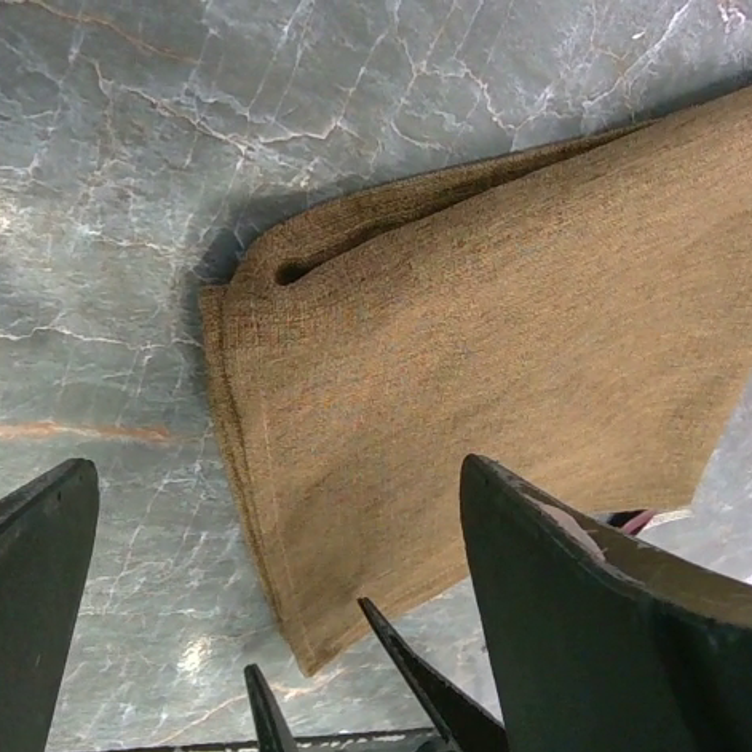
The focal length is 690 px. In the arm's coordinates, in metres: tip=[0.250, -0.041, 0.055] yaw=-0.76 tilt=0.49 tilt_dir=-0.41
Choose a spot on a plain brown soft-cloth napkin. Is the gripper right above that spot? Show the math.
Plain brown soft-cloth napkin: pixel (510, 310)
Spot straight below the gripper: (200, 358)
Offset right in the image ≈ 0.099 m
Offset up in the image ≈ -0.013 m (as if seen from straight overhead; perspective puts the point's pixel above the landing spot)
Image right, in the arm's axes = (cos(yaw), sin(yaw)) = (cos(-0.76), sin(-0.76)) = (0.725, -0.689)
Image up, in the arm's axes = (-sin(yaw), cos(yaw)) = (0.689, 0.725)
Move = offset right * image right + offset up * image up = 0.099 * (0.725, -0.689) + (-0.013) * (0.689, 0.725) = (0.063, -0.078) m
Goal = tip + move = (0.250, -0.041) + (0.063, -0.078) = (0.313, -0.119) m
Distance to move = sqrt(0.063^2 + (-0.078)^2) = 0.100 m
Lined up (within 0.02 m)? 0.100 >= 0.02, so no
